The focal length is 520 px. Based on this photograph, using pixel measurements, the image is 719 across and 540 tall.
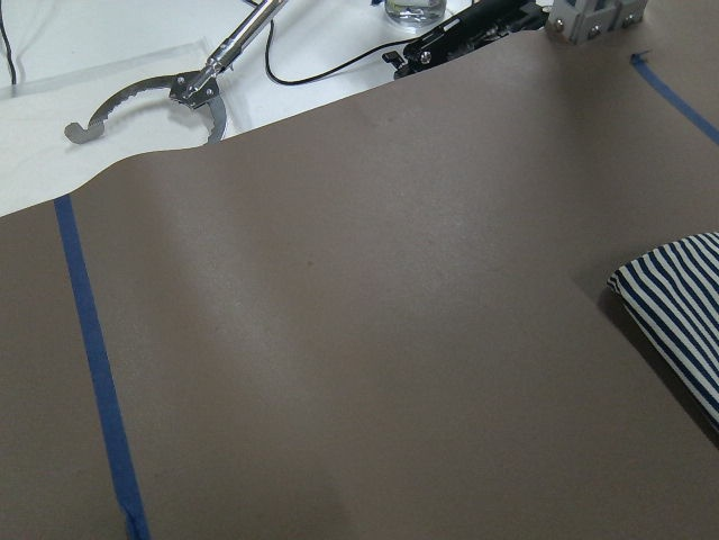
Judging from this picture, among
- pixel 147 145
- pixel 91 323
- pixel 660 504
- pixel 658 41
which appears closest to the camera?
pixel 660 504

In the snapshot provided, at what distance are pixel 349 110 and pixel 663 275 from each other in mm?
219

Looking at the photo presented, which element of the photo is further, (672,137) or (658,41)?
(658,41)

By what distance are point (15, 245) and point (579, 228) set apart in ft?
1.093

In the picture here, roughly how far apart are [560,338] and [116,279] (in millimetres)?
244

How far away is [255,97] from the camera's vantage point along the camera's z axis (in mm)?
531

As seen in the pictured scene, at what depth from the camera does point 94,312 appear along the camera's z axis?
28.5 centimetres

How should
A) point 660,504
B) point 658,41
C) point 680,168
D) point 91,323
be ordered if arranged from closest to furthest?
point 660,504 < point 91,323 < point 680,168 < point 658,41

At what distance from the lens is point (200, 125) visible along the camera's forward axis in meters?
0.509

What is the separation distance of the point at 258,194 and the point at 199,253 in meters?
0.053

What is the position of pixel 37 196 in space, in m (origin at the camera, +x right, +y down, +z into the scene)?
(-0.288, -0.069, 0.466)

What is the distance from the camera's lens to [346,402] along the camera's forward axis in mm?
255

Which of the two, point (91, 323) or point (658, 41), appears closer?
point (91, 323)

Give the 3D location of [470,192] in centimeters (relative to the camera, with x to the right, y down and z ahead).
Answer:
(6.8, -4.9, 32.1)

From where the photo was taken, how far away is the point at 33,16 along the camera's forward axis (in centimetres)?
61.4

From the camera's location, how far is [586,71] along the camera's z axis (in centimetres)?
37.5

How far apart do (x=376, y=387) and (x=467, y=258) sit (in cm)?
9.2

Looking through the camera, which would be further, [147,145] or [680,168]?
[147,145]

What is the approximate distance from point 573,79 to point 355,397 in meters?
0.277

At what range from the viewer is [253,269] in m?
0.296

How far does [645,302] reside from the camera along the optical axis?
0.878ft

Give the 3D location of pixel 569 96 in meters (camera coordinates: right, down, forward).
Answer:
(0.145, -0.123, 0.363)

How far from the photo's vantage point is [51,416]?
255 mm
